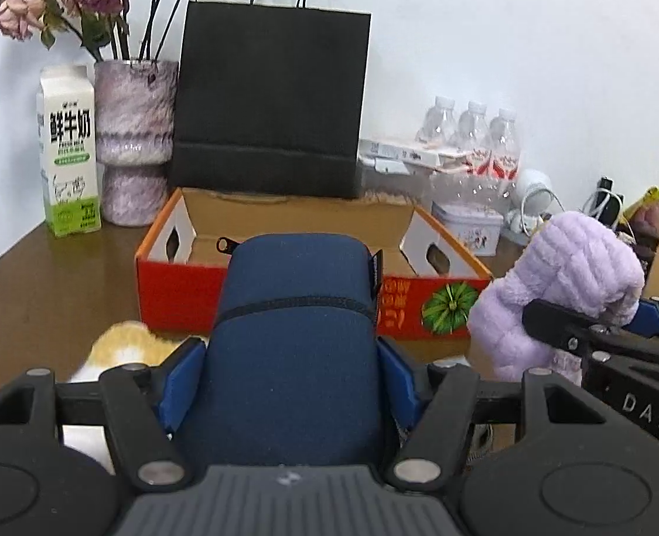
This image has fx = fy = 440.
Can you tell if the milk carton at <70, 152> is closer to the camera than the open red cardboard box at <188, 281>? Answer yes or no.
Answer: No
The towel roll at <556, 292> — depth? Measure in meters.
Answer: 0.183
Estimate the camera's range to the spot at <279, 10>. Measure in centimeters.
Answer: 50.1
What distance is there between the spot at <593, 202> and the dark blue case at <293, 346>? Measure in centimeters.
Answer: 88.1
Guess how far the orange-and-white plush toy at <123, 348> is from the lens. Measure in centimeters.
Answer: 25.7
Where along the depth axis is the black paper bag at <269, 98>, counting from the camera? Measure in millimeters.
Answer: 545
